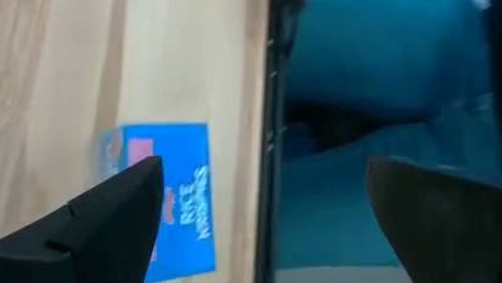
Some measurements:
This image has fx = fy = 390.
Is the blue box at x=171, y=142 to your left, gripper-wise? yes
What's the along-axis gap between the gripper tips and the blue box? 7.2 cm.
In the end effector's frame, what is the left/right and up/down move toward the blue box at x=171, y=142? Left by 3.7 cm and down by 2.5 cm.
